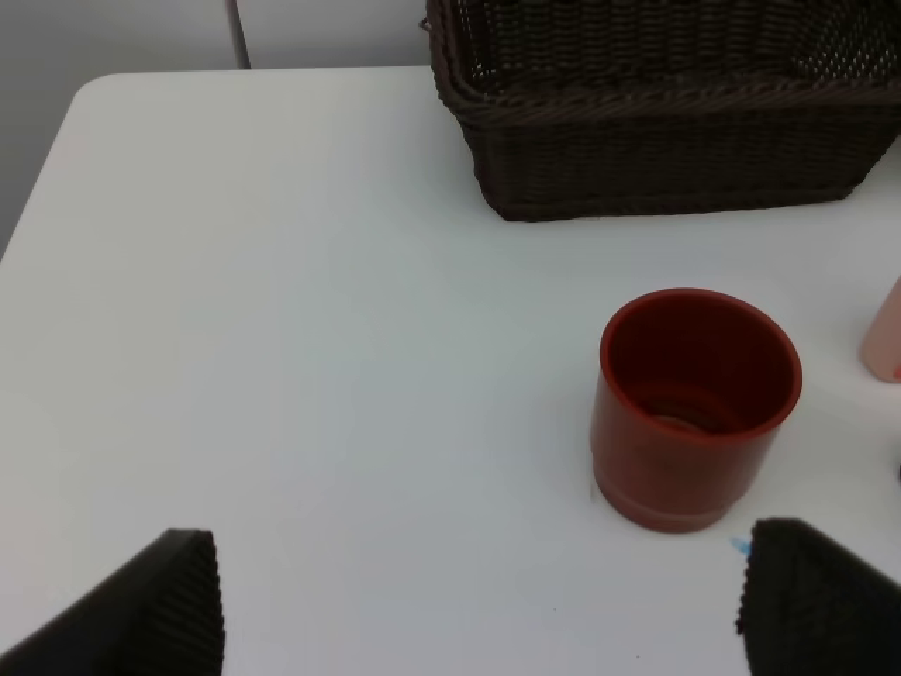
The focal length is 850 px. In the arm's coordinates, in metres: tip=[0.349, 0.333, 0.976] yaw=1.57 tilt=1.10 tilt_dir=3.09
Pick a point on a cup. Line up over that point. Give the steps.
Cup: pixel (697, 406)
Where the gripper would land: below the picture
Gap right in the picture ≈ 0.145 m
Gap up in the picture ≈ 0.202 m
Picture right, in the arm's axes = (cos(yaw), sin(yaw)) = (cos(1.57), sin(1.57)) = (0.001, 1.000)
Picture up, in the arm's axes = (-sin(yaw), cos(yaw)) = (-1.000, 0.001)
Move = gap right · picture right + gap up · picture up = 0.145 · (0.001, 1.000) + 0.202 · (-1.000, 0.001) = (-0.202, 0.145) m
Goal = tip + move = (0.349, 0.333) + (-0.202, 0.145) = (0.147, 0.478) m
Distance to move = √((-0.202)² + 0.145²) = 0.249 m
Lined up already (within 0.02 m)? 0.249 ≥ 0.02, so no
